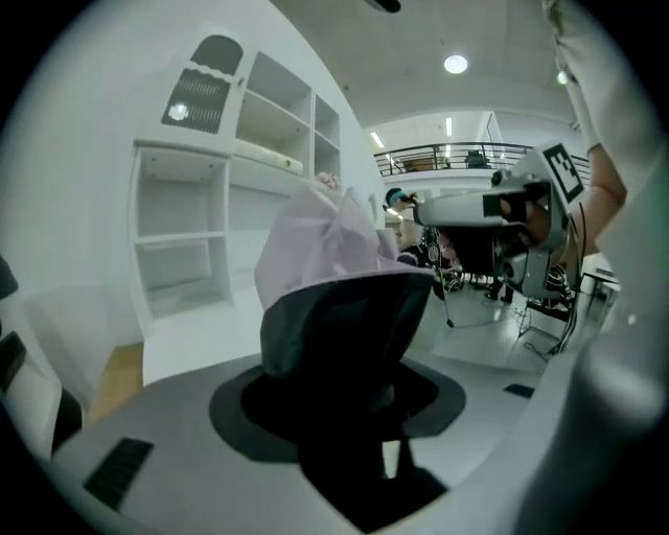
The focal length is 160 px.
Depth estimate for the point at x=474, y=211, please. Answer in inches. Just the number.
3.8
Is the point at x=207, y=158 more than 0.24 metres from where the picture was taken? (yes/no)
Yes
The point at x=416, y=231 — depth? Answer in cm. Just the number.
129.8
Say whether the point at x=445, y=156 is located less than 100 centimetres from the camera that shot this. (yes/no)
No
